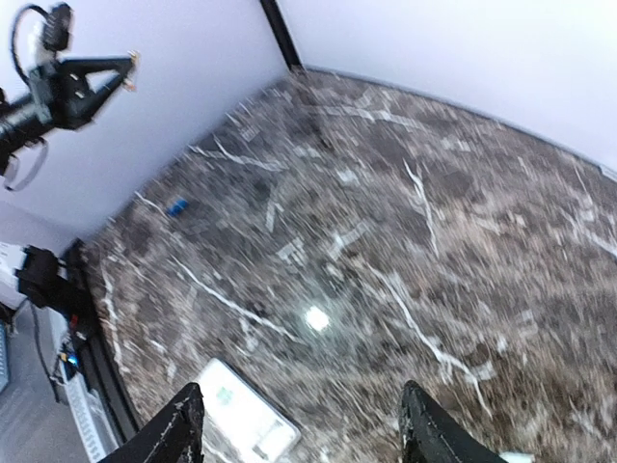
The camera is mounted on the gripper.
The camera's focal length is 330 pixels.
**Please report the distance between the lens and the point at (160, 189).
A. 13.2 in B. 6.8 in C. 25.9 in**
C. 25.9 in

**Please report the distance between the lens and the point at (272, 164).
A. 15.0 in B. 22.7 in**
B. 22.7 in

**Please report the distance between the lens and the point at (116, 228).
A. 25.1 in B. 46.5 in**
A. 25.1 in

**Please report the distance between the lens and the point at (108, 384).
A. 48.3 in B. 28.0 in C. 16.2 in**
C. 16.2 in

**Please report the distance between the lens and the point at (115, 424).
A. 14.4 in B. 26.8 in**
A. 14.4 in

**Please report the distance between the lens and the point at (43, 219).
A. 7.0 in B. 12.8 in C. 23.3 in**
C. 23.3 in

